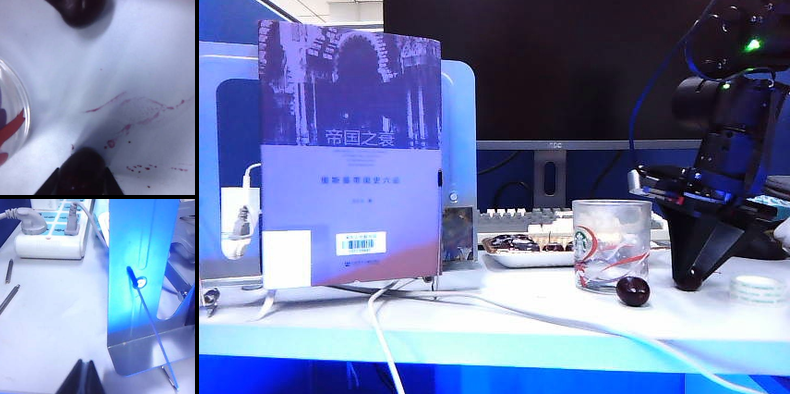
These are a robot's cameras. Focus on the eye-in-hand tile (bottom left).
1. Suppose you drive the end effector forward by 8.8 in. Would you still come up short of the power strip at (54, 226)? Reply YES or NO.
YES.
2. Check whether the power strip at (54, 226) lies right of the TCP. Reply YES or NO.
NO.
